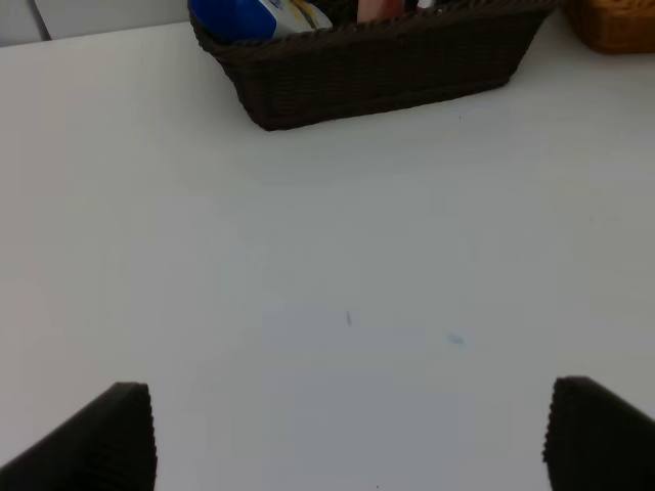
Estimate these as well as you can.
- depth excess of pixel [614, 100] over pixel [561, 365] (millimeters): 142
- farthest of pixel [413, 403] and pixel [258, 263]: pixel [258, 263]
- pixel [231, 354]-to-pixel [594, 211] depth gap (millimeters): 65
